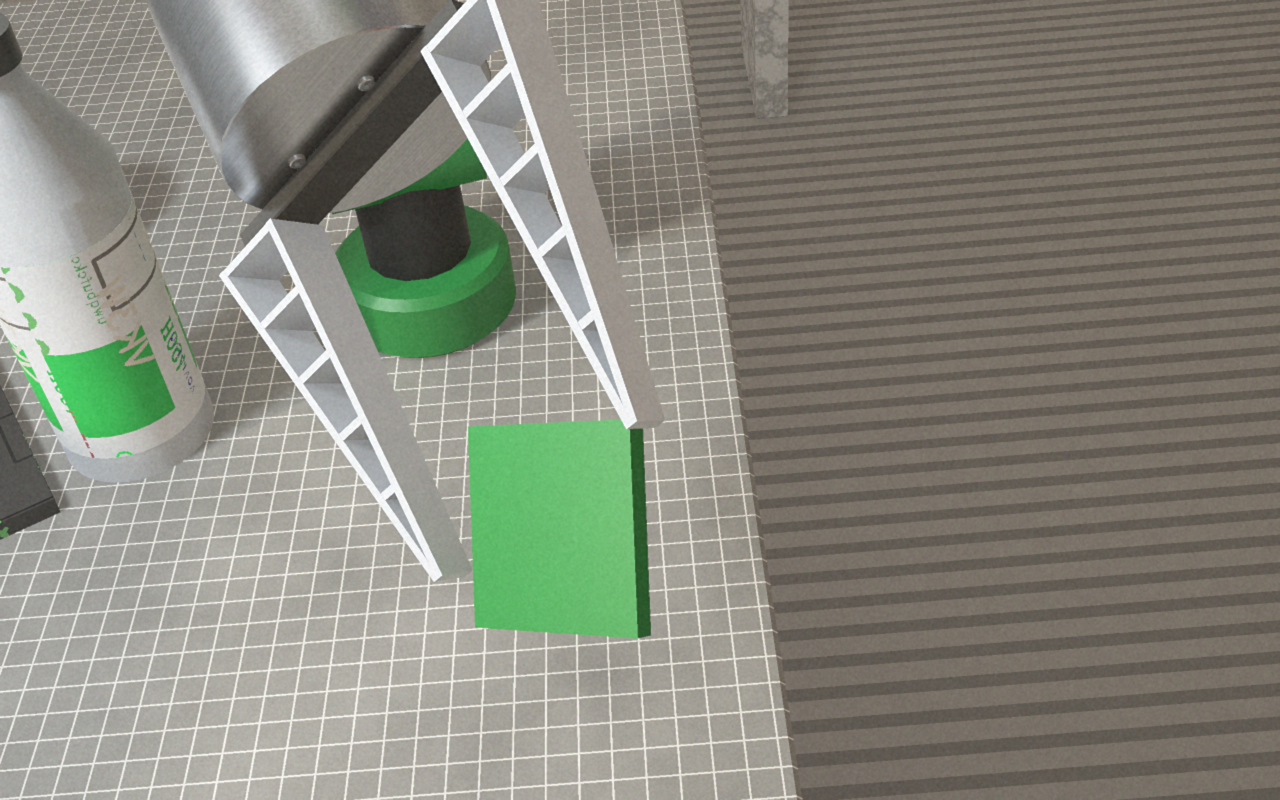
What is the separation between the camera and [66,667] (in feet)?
1.731

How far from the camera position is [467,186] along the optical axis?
0.745 metres

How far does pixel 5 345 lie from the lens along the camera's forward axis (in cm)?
67.2

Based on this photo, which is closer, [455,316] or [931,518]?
[455,316]

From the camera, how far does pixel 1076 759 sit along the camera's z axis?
136.7cm

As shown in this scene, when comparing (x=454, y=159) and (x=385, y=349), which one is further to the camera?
(x=385, y=349)

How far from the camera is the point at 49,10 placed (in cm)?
92.9

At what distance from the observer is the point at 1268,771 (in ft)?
4.409

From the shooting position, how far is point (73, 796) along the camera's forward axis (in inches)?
19.15

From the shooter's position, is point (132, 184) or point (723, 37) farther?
point (723, 37)

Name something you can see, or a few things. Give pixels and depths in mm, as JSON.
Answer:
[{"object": "tile", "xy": [560, 528], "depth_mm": 353}]

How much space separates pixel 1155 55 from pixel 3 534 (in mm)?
2156

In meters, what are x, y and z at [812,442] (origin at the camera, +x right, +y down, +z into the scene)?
(0.212, 0.052, 1.708)

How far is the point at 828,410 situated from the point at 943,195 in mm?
496

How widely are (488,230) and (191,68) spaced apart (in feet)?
0.909

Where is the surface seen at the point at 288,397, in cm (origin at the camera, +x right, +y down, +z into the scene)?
(-16.0, -0.1, 63.1)

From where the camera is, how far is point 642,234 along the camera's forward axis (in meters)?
0.703

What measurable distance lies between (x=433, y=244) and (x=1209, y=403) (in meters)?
1.351
